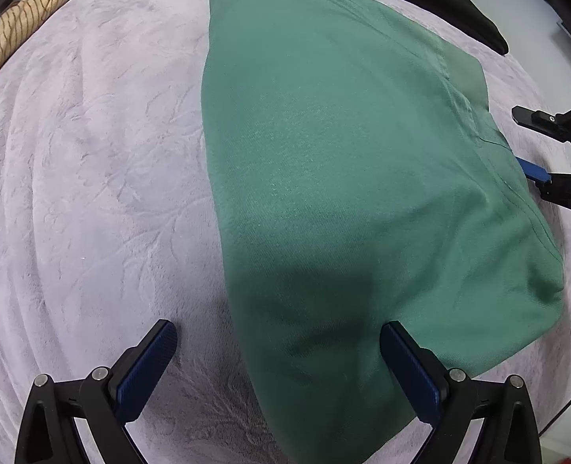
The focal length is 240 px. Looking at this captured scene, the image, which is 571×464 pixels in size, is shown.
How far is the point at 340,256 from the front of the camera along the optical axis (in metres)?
0.115

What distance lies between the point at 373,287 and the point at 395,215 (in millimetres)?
42

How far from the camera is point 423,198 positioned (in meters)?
0.131

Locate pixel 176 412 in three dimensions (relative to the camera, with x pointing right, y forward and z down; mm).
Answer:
(-60, 98, 99)

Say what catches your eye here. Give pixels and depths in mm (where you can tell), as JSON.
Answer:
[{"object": "green garment", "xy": [337, 187], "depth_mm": 121}, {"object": "bed cover", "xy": [76, 187], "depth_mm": 114}, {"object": "black garment", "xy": [468, 10]}, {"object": "striped yellow garment", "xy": [13, 36]}]

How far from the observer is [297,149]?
122 millimetres

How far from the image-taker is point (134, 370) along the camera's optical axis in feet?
0.209

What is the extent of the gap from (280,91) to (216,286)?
11.8cm

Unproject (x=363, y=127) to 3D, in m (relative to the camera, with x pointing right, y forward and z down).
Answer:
(0.048, 0.134, -0.065)

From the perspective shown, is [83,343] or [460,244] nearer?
[83,343]

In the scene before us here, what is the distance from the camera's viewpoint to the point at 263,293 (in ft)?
0.354

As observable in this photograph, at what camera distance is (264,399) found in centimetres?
9.8

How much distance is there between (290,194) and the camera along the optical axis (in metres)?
0.115

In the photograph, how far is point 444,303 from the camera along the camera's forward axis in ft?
0.395

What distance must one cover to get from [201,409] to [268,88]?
0.189 metres

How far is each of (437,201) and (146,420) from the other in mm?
224
